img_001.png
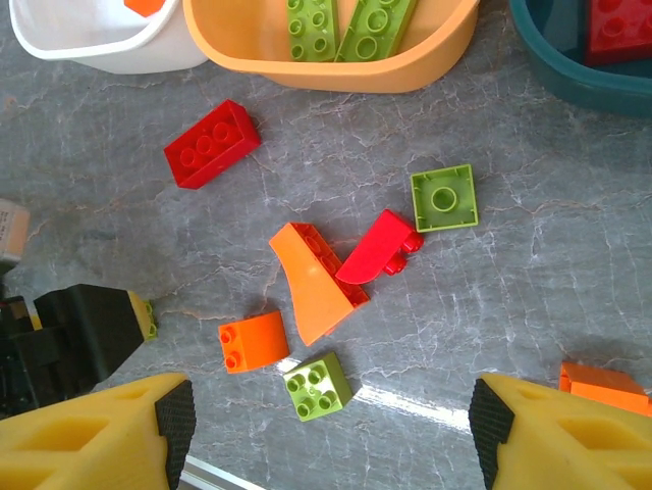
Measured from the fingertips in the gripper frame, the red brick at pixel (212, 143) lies 8 centimetres to the left, 1 centimetre up and 20 centimetres forward.
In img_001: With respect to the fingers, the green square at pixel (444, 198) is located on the right.
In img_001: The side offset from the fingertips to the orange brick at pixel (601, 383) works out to 12 centimetres to the right.
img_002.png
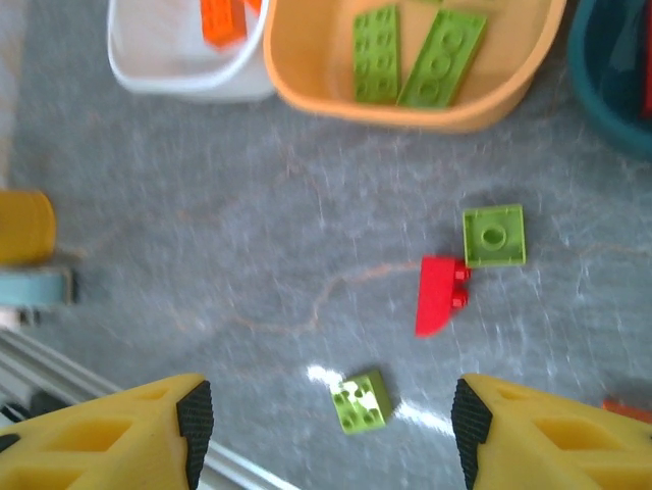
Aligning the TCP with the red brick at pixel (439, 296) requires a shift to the right.
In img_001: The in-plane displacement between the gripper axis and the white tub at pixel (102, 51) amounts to 14 centimetres to the left and 7 centimetres up.
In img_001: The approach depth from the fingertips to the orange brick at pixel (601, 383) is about 6 centimetres.
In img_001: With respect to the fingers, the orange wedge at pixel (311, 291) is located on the left.
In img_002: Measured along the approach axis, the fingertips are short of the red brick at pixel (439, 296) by 12 centimetres.
